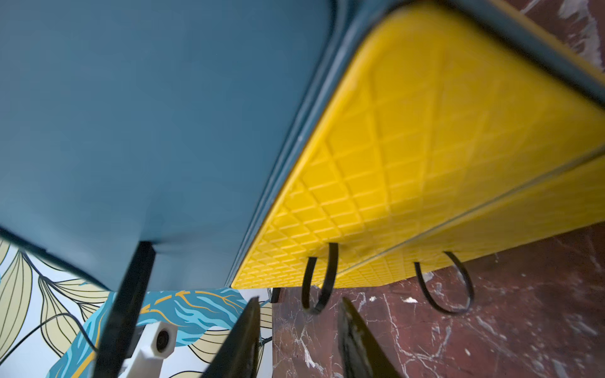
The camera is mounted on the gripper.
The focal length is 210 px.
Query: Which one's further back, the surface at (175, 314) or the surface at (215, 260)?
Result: surface at (175, 314)
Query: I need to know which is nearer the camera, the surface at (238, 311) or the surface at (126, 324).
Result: surface at (126, 324)
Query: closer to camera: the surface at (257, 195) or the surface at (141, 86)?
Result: surface at (141, 86)
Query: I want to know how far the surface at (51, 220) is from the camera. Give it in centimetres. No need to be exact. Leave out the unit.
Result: 7
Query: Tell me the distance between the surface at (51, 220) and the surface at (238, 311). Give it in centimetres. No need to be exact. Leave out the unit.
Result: 64
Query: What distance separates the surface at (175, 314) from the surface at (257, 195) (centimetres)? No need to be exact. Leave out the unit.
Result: 66
